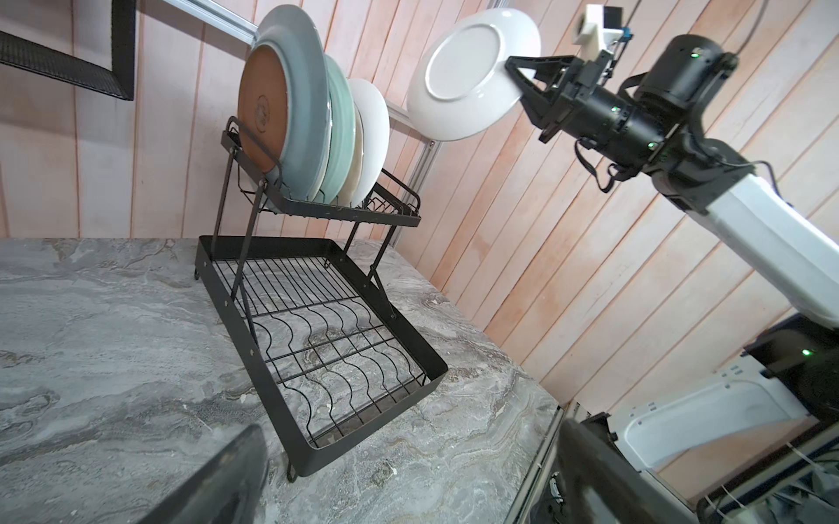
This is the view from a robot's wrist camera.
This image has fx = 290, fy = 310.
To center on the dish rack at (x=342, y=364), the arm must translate left.
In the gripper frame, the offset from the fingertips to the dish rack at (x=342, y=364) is 11.4 cm left, 27.8 cm down and 32.9 cm forward.
